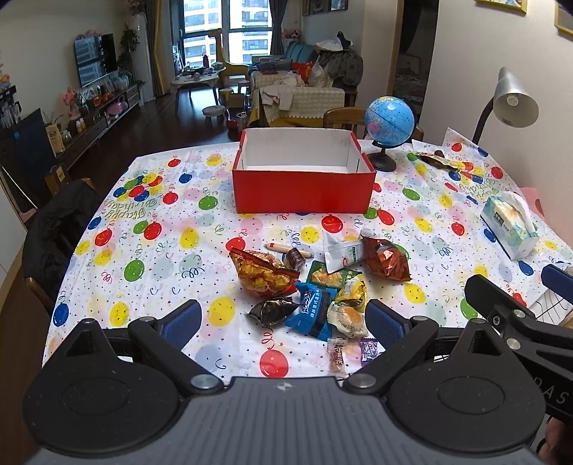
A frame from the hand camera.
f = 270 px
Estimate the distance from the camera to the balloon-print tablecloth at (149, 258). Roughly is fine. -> approx. 46 cm
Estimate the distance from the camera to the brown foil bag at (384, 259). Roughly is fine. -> approx. 39 cm
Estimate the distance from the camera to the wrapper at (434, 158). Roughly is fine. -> approx. 71 cm
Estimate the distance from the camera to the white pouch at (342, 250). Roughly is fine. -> approx. 43 cm
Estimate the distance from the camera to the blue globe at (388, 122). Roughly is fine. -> approx. 58 cm
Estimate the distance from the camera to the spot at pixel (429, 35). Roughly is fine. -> approx. 330 cm
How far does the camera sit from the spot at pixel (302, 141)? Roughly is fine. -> approx. 65 cm
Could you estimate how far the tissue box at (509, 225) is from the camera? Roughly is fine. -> approx. 45 cm
